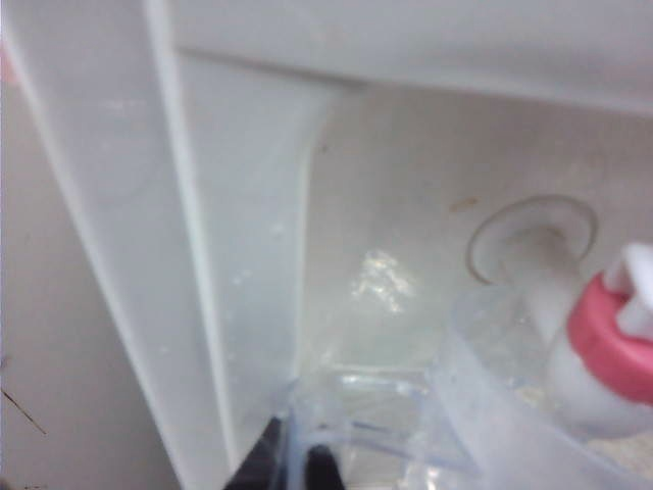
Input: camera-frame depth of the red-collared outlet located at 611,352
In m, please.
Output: 0.075
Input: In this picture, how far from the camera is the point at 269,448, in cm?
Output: 8.3
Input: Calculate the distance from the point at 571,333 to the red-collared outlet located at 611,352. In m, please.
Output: 0.010
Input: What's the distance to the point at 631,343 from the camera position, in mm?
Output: 73
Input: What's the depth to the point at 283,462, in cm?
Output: 8.0
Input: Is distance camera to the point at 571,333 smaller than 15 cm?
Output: Yes.
